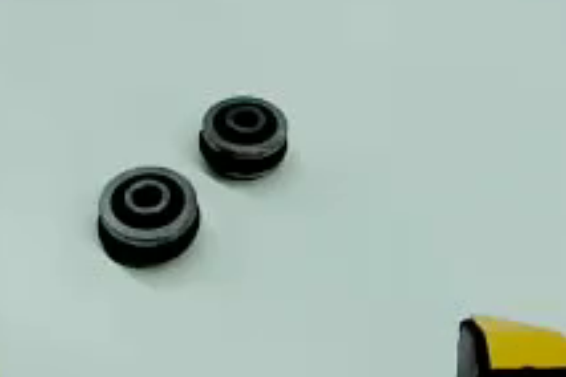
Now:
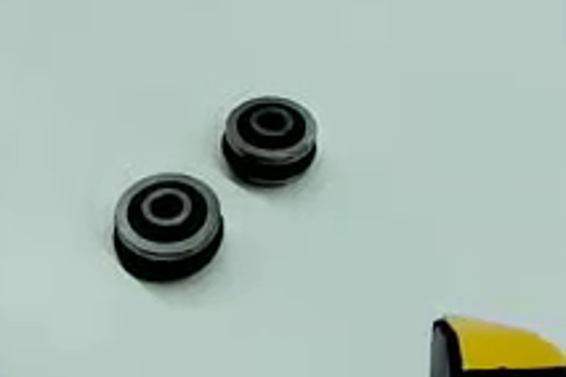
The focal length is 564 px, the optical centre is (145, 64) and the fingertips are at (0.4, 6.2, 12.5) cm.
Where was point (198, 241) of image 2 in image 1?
[175, 228]
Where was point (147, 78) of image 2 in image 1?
[129, 79]
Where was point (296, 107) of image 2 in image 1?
[268, 106]
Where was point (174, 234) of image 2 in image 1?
[153, 222]
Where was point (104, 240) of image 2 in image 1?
[90, 228]
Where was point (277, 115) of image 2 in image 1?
[251, 113]
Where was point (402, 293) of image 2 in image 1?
[387, 286]
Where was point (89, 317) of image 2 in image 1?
[79, 305]
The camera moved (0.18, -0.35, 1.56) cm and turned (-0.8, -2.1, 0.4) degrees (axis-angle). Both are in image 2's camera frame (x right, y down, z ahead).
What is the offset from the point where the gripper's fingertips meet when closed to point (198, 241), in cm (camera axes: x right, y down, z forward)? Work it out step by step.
Match in image 1: (175, 228)
Lens distortion: too large to triangulate
Depth by eye ~ 20.0 cm
Right of the camera ~ 1.9 cm
Down from the camera ~ 6.5 cm
Offset = (right, down, depth) - fingertips = (1.9, 6.5, 20.0) - (0.4, 6.2, 12.5) = (1.5, 0.3, 7.5) cm
Between the fingers? no
